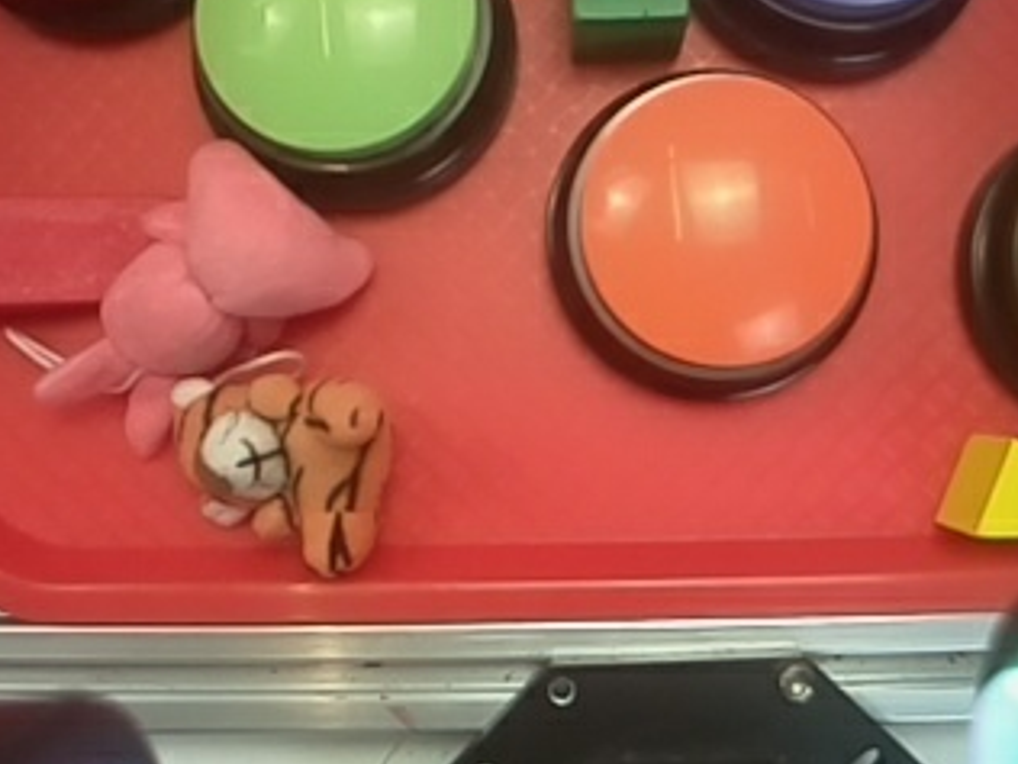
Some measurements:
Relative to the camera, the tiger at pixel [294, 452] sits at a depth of 26 centimetres.
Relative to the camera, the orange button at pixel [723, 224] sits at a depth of 25 centimetres.
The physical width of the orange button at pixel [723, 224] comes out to 8 centimetres.
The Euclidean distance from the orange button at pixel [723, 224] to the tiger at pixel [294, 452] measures 12 centimetres.
